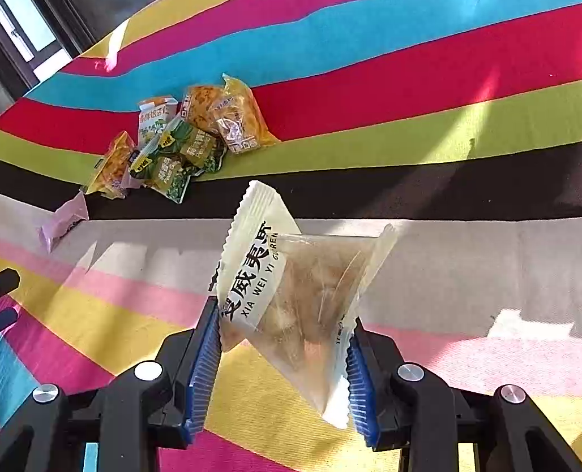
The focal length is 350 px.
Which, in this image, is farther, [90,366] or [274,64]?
[274,64]

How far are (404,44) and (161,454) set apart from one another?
1.009 feet

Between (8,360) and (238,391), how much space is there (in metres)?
0.27

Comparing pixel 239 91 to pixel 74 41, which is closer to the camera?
pixel 239 91

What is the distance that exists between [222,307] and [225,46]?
1.008 ft

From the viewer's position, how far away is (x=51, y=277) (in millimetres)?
302

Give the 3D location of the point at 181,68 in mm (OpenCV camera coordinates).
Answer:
(-124, -192, 352)

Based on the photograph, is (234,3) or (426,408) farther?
(234,3)

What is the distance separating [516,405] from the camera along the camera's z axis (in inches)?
2.45

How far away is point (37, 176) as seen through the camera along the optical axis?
36.6 centimetres

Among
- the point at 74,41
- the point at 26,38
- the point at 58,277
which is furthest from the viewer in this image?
the point at 26,38

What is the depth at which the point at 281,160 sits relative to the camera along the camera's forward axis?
0.26 m

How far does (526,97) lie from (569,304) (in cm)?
12.8

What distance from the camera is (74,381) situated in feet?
0.62

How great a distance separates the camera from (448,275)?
14.2cm

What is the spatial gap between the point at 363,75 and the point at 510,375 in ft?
0.77

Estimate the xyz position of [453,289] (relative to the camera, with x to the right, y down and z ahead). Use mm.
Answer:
(69, 23, 137)

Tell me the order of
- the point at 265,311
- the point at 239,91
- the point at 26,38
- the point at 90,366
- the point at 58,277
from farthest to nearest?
1. the point at 26,38
2. the point at 58,277
3. the point at 239,91
4. the point at 90,366
5. the point at 265,311

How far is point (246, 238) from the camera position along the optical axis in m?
0.11

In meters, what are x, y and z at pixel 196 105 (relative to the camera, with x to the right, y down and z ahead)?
(-0.087, -0.121, 0.300)

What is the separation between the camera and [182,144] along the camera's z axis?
0.29 metres

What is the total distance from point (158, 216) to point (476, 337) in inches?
9.97

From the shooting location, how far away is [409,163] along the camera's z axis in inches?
7.82
